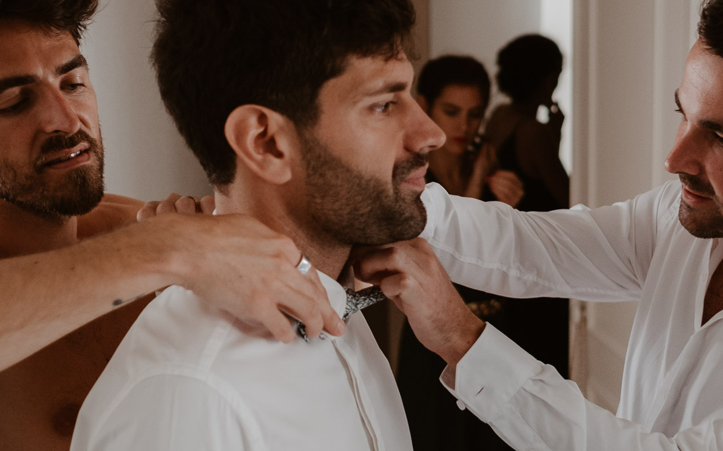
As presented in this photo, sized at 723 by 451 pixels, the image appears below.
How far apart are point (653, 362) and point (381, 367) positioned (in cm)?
56

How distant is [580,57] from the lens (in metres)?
2.61

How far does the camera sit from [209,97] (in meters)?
1.04

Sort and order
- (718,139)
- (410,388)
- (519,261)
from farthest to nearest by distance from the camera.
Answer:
(410,388), (519,261), (718,139)

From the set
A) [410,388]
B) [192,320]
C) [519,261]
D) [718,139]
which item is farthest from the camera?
[410,388]

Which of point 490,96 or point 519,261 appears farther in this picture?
point 490,96

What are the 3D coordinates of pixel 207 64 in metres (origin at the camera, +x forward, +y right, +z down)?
(1.03, -0.17, -0.18)

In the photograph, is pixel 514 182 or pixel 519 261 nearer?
pixel 519 261

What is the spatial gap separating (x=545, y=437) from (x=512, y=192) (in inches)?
68.6

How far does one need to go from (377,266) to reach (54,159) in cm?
52

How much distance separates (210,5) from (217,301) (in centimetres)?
33

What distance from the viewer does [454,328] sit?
1.16 m

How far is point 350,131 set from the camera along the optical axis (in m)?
1.04

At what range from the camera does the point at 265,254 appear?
3.04 feet

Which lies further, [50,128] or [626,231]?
[626,231]

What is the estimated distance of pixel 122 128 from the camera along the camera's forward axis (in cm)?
235

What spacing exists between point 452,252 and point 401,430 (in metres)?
0.43

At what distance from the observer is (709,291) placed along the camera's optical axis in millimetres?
1510

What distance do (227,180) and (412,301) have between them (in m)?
0.27

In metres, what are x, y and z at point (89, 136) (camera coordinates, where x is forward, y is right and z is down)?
(1.39, -0.40, -0.13)

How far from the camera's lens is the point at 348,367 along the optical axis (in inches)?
42.0

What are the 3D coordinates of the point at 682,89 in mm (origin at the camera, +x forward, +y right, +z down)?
(1423, 513, -218)

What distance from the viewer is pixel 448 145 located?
2.96m
